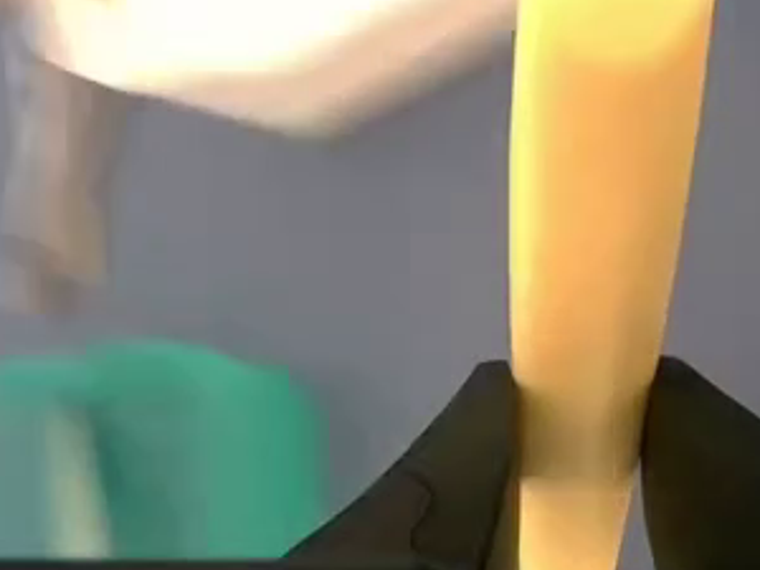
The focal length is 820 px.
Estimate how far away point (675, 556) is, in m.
0.084
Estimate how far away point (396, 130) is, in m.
0.272
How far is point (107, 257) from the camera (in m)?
0.294
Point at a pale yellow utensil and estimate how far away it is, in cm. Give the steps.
Location: (604, 269)
Edge pixels: (509, 311), (666, 323)
Apparent size = √((666 − 509)² + (323 − 311)²) = 157 px
Actual size ≈ 1.8 cm
Depth = focal length × actual size / apparent size = 820 × 1.8 / 157 = 9.4 cm
